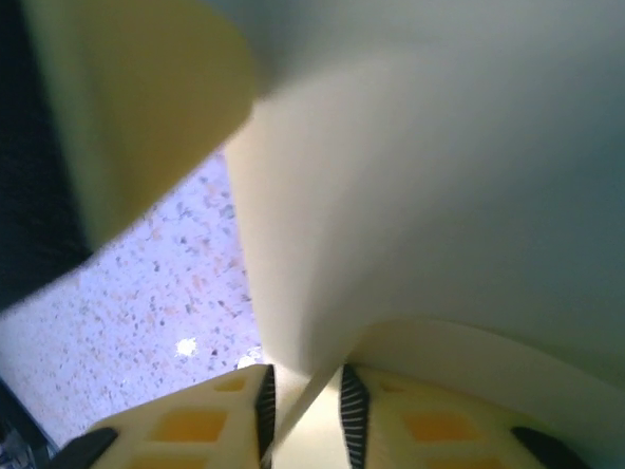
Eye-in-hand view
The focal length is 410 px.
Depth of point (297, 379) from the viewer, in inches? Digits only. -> 4.1
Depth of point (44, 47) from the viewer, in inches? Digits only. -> 1.5
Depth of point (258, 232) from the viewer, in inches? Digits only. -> 3.8
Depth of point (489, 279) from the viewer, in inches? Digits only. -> 2.7
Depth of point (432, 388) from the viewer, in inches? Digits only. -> 3.1
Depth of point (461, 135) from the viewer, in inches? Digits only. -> 2.5
